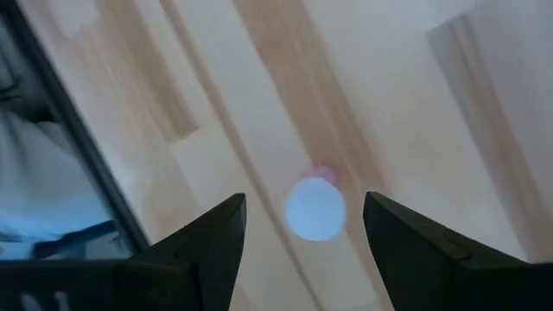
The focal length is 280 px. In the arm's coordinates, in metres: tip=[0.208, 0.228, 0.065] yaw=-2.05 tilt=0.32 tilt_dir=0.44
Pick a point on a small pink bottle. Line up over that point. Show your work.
Small pink bottle: pixel (315, 207)
Where the gripper would land: (314, 192)
Offset right in the image: about 0.001 m
Offset up in the image: about -0.007 m
Image right, in the arm's axes = (cos(yaw), sin(yaw)) = (cos(-2.05), sin(-2.05)) = (-0.461, -0.887)
Image up, in the arm's axes = (-sin(yaw), cos(yaw)) = (0.887, -0.461)
Move = offset right * image right + offset up * image up = 0.001 * (-0.461, -0.887) + (-0.007) * (0.887, -0.461) = (-0.007, 0.002) m
Goal = tip + move = (0.208, 0.228) + (-0.007, 0.002) = (0.201, 0.230) m
Distance to move = sqrt((-0.007)^2 + 0.002^2) = 0.007 m
Lined up already (within 0.02 m)? 0.007 < 0.02, so yes
